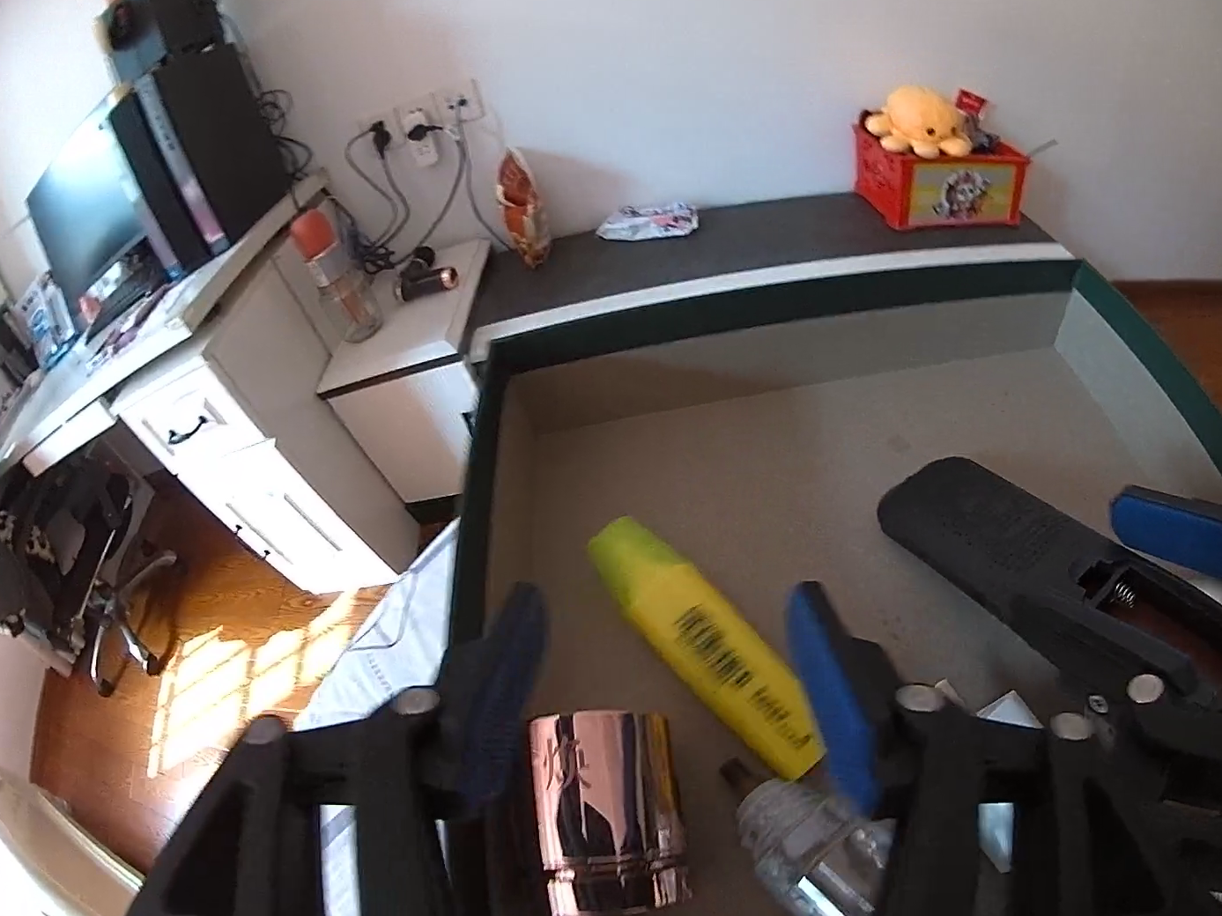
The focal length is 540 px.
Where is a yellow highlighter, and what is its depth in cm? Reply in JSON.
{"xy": [666, 599], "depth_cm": 16.4}
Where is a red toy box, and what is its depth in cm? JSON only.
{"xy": [950, 189], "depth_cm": 84.9}
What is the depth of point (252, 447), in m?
0.692
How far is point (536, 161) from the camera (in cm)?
95.3
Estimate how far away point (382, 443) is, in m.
0.953
